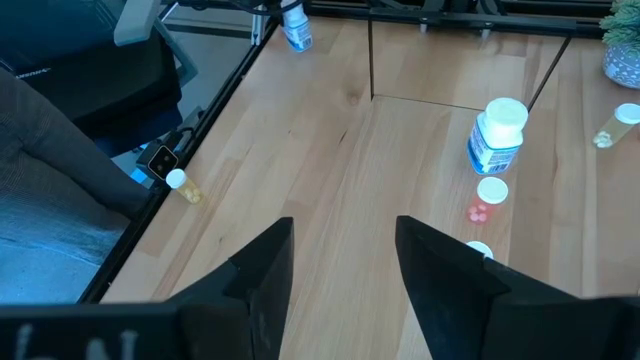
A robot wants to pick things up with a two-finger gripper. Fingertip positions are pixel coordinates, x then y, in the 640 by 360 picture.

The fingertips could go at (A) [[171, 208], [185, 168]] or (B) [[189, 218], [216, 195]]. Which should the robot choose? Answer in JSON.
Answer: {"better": "A", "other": "misses"}

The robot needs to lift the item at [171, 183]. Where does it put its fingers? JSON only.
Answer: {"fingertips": [[172, 198], [197, 175]]}

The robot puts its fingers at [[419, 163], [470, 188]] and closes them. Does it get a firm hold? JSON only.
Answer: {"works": false, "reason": "finger_hits_object"}

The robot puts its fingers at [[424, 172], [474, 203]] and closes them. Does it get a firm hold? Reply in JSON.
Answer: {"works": false, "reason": "finger_hits_object"}

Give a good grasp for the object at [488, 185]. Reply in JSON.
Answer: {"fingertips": [[463, 191], [508, 214]]}

